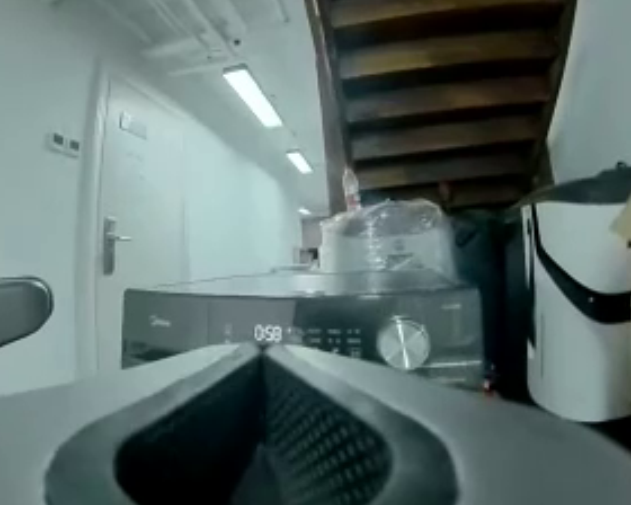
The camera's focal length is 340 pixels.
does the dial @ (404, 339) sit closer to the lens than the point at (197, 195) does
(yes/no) Yes.
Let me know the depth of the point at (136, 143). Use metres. That's 1.94 metres.
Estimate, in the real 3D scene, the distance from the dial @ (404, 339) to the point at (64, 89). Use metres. I get 1.91 metres.
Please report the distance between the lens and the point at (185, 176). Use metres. Roughly 2.55 metres from the viewpoint.
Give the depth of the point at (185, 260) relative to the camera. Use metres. Roughly 2.54 metres from the viewpoint.
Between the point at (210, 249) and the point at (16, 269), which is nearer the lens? The point at (16, 269) is the nearer one.
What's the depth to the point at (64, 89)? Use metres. 1.33 metres.
